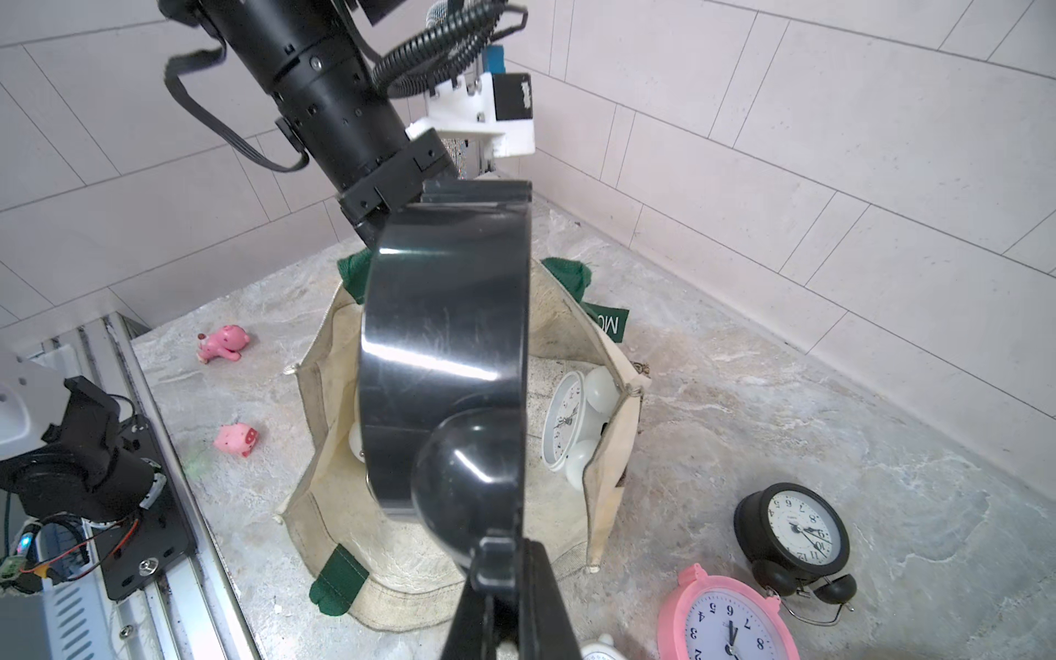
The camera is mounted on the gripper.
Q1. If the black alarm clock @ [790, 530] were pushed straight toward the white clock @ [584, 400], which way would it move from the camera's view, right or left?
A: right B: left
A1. B

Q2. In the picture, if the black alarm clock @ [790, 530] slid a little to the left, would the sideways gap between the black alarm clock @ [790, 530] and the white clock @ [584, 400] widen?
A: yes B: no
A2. B

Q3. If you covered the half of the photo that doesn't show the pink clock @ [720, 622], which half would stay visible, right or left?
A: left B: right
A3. B

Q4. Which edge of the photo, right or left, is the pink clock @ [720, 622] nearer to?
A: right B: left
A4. A

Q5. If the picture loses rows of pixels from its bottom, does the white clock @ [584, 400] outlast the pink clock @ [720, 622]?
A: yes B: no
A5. A

